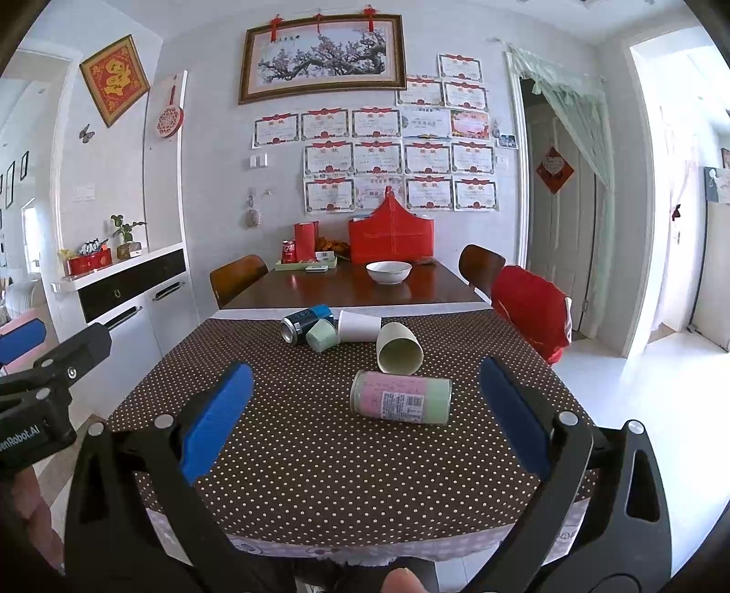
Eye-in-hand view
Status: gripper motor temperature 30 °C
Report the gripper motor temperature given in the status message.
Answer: 30 °C
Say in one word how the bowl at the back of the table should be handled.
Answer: Carefully
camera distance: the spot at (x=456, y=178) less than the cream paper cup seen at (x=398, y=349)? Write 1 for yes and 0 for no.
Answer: 0
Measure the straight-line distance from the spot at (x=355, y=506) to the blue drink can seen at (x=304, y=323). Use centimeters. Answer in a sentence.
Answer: Measured point to point, the spot at (x=355, y=506) and the blue drink can seen at (x=304, y=323) are 41.9 centimeters apart.
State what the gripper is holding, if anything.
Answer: Nothing, it's empty
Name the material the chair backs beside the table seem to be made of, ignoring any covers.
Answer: Brown wood
